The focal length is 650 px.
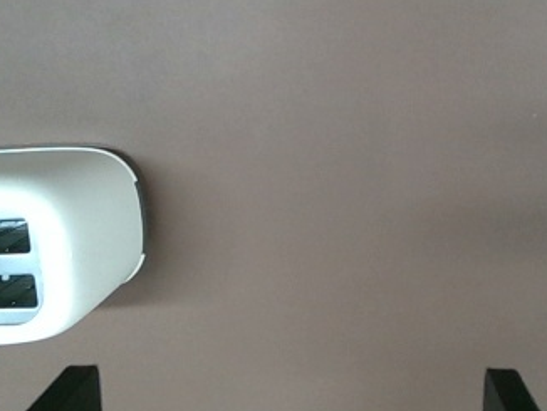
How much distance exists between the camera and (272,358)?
0.652 m

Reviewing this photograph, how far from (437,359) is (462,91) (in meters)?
0.260

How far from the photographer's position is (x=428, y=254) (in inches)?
24.03

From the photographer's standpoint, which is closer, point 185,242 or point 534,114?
point 534,114

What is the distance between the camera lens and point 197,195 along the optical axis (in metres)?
0.626

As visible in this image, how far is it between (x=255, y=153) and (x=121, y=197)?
12.6 centimetres

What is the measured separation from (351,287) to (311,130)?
6.15 inches

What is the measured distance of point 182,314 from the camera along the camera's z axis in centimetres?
65.4

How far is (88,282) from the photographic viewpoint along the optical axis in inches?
20.40

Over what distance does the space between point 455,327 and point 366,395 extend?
0.363 feet

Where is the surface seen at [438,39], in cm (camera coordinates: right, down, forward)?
(14.9, -14.9, 56.7)

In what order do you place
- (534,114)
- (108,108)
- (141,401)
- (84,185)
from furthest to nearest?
(141,401) → (108,108) → (534,114) → (84,185)

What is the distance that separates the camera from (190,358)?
0.663 metres

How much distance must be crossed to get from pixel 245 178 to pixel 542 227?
28.2cm

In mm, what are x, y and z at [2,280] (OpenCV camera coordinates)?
(-216, 60, 545)

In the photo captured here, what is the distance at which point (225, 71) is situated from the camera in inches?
23.52

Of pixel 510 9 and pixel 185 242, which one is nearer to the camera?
pixel 510 9

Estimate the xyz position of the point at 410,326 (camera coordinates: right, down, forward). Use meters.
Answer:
(0.132, 0.116, 0.628)

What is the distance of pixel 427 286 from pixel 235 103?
0.820 feet

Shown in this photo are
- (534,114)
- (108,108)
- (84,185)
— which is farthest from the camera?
(108,108)

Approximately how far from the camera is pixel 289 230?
0.622 metres

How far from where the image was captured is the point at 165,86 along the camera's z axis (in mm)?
607

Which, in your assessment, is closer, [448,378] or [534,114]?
[534,114]
